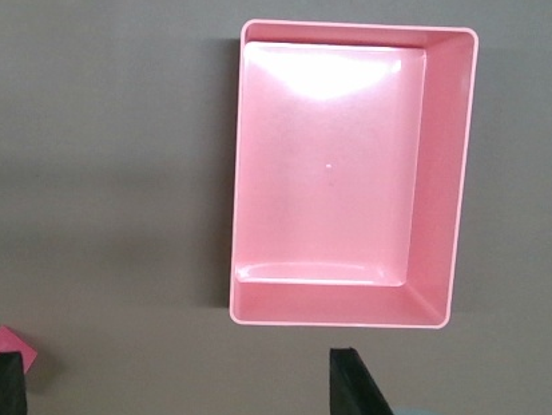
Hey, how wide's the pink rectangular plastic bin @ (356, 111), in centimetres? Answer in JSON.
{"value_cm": 25.2}
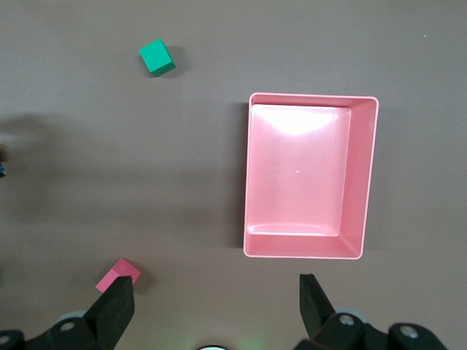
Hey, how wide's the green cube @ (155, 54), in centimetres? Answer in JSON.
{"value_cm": 4.9}
